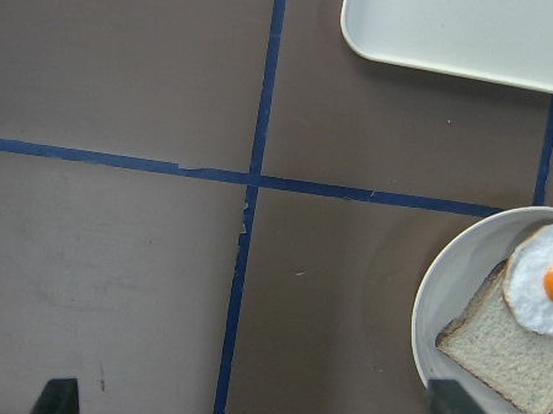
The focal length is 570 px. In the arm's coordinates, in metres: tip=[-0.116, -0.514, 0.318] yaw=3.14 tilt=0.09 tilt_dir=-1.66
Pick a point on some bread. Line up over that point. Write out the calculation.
Bread: pixel (529, 365)
Where the gripper would land: (219, 249)
Offset right in the image ≈ 0.254 m
Offset up in the image ≈ -0.100 m
Image right, in the arm's axes = (cos(yaw), sin(yaw)) = (cos(3.14), sin(3.14)) = (-1.000, 0.002)
Image up, in the arm's axes = (-sin(yaw), cos(yaw)) = (-0.002, -1.000)
Move = offset right * image right + offset up * image up = 0.254 * (-1.000, 0.002) + (-0.100) * (-0.002, -1.000) = (-0.254, 0.101) m
New position = tip + move = (-0.116, -0.514) + (-0.254, 0.101) = (-0.370, -0.413) m
Distance to move = sqrt((-0.254)^2 + 0.101^2) = 0.273 m
Lined up before moving (within 0.02 m)? 0.273 >= 0.02, so no
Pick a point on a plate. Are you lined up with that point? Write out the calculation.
Plate: pixel (463, 263)
Where the gripper would land: (219, 249)
Offset right in the image ≈ 0.203 m
Offset up in the image ≈ -0.015 m
Image right, in the arm's axes = (cos(yaw), sin(yaw)) = (cos(3.14), sin(3.14)) = (-1.000, 0.002)
Image up, in the arm's axes = (-sin(yaw), cos(yaw)) = (-0.002, -1.000)
Move = offset right * image right + offset up * image up = 0.203 * (-1.000, 0.002) + (-0.015) * (-0.002, -1.000) = (-0.203, 0.015) m
New position = tip + move = (-0.116, -0.514) + (-0.203, 0.015) = (-0.319, -0.499) m
Distance to move = sqrt((-0.203)^2 + 0.015^2) = 0.204 m
Lined up (within 0.02 m)? 0.204 >= 0.02, so no
